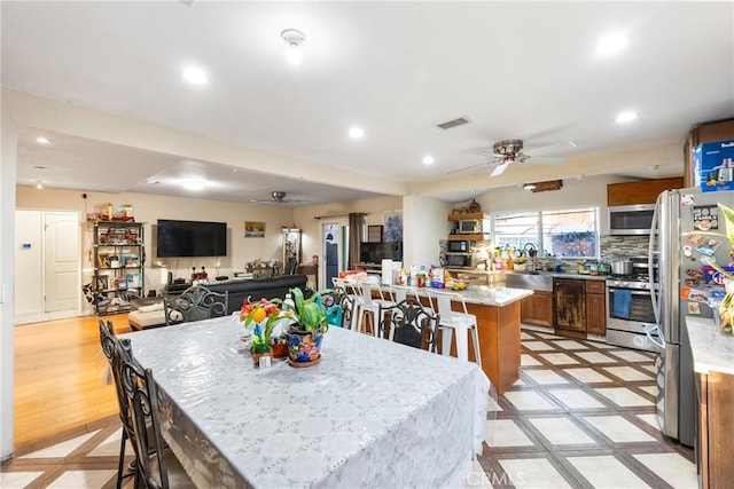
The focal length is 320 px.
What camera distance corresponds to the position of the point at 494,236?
6.18 m

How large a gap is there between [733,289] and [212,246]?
835 centimetres

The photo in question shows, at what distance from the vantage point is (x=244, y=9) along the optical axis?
1.48m

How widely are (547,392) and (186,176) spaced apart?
566 centimetres

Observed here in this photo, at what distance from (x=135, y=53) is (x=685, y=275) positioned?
3.75 metres

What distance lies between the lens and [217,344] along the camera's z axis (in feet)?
6.52

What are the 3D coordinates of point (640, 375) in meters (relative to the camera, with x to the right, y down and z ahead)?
(2.83, 1.35, 3.30)

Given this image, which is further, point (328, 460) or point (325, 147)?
point (325, 147)

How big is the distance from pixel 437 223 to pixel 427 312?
4.41m

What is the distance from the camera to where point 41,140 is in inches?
123

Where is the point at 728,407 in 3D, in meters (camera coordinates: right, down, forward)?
(1.62, 0.73, 1.43)

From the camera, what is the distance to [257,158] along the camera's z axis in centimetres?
365

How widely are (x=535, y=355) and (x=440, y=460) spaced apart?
3.18 meters

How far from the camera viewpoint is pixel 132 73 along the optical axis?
2037 mm

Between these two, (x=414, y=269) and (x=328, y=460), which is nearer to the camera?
(x=328, y=460)

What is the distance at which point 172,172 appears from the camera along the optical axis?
4824mm

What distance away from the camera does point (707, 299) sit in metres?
2.10

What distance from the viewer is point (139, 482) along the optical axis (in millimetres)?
1522

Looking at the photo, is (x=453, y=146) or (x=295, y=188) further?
(x=295, y=188)

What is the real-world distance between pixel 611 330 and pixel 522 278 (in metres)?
1.28

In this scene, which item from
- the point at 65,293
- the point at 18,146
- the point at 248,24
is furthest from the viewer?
the point at 65,293

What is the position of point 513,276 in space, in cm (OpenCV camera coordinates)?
(236, 52, 515)

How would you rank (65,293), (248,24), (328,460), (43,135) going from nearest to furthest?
(328,460) < (248,24) < (43,135) < (65,293)
